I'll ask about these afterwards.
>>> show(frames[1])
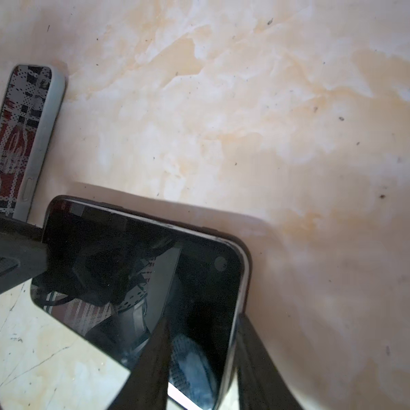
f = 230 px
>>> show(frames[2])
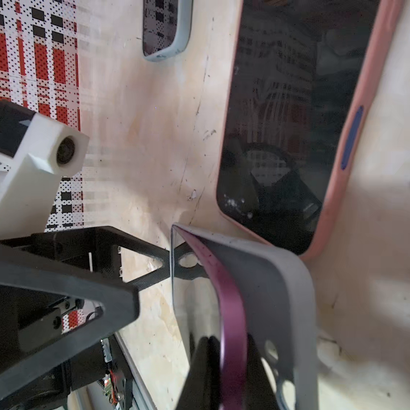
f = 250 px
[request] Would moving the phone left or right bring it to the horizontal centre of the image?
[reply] left
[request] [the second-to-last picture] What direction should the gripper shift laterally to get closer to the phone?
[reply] left
